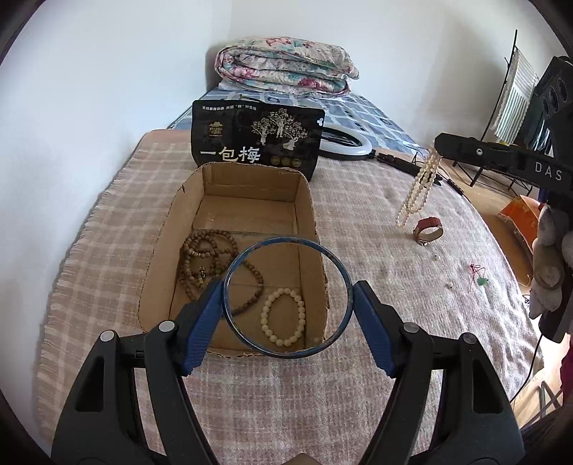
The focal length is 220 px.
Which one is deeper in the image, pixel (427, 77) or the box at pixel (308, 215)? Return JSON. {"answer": "pixel (427, 77)"}
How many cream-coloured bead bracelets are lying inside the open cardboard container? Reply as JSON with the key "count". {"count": 1}
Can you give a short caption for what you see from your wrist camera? Sorting beaded jewellery on a checked tablecloth
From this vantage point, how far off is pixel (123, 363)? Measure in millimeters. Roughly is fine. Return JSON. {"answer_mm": 53}
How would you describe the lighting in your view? The scene is brightly and fairly evenly lit.
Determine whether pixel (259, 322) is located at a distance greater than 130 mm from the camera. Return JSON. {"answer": true}
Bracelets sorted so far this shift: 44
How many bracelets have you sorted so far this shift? 44 bracelets
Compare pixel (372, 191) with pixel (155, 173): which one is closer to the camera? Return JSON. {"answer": "pixel (155, 173)"}
